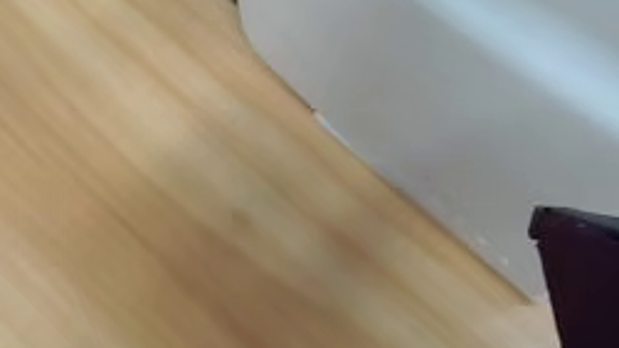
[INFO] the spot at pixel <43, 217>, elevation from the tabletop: 0.0 centimetres
